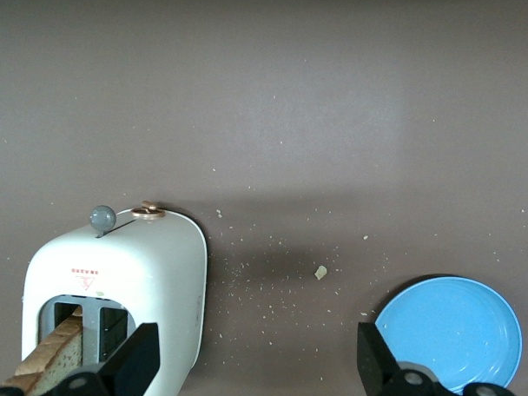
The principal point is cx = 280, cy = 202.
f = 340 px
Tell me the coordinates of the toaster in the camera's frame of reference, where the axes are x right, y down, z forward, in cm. (-12.9, 5.7, 29.1)
